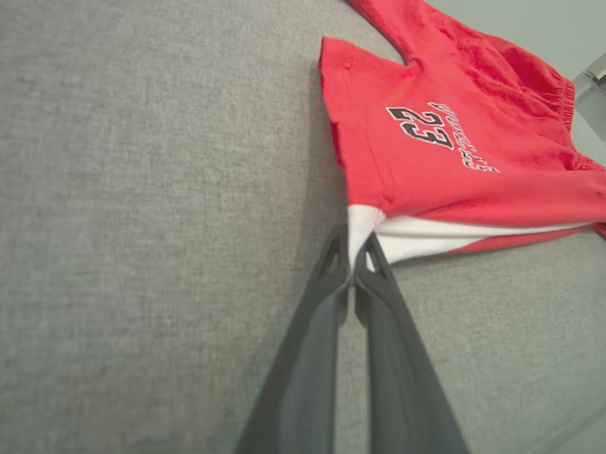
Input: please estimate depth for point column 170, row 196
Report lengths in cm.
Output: ~11.9 centimetres
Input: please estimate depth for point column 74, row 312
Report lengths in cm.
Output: ~9.7 centimetres
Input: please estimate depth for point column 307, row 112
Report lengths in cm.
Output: ~16.3 centimetres
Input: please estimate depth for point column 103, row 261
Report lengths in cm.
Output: ~10.4 centimetres
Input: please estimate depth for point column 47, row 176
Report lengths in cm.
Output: ~10.7 centimetres
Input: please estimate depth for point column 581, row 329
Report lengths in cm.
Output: ~19.3 centimetres
